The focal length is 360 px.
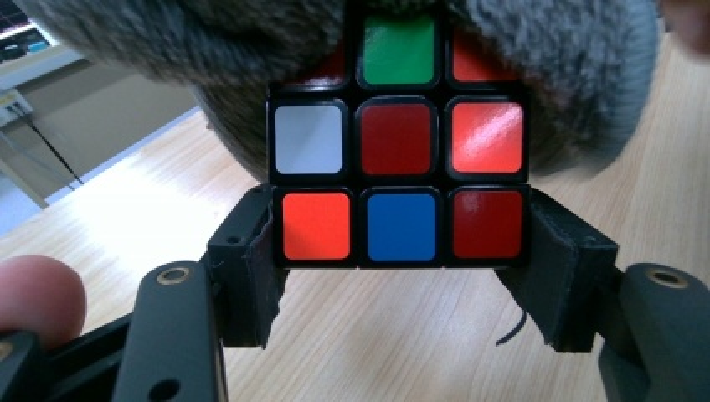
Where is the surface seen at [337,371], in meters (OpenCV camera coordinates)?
(-0.008, 0.080, 0.171)

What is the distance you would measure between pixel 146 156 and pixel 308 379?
1.263 feet

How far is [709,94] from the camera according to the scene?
25.0 centimetres

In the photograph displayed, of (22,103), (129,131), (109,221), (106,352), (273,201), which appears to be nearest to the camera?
(106,352)

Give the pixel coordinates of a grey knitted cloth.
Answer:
[543,57]

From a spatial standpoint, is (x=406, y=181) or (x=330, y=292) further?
(x=330, y=292)

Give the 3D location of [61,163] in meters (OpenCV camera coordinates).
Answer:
(-1.047, -0.134, 1.285)

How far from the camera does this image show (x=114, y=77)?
136.9cm

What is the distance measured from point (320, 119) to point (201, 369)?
5.5 centimetres

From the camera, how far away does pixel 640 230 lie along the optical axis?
18.4 centimetres

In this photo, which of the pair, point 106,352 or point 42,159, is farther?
point 42,159

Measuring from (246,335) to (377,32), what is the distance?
0.071 meters

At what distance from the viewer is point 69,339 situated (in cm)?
6.6

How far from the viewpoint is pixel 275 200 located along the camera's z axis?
8.6cm

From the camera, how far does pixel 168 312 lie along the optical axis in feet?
0.195

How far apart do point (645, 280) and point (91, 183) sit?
1.686ft

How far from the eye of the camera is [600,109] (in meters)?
0.087

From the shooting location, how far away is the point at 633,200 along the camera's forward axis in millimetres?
199
